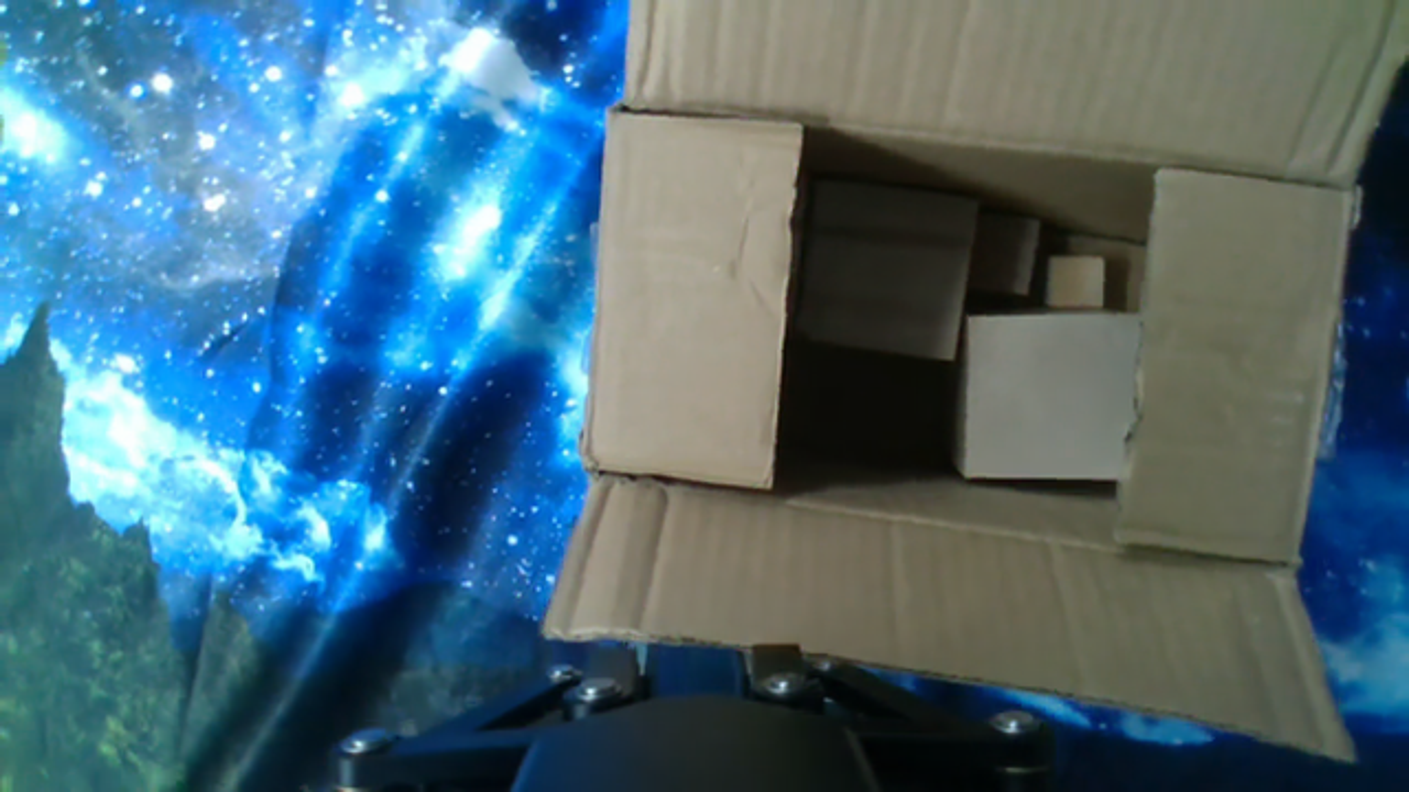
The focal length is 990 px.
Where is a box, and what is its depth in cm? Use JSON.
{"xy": [1161, 133], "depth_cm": 26.8}
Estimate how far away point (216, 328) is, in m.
0.443
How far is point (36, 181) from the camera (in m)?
0.442
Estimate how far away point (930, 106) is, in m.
0.271
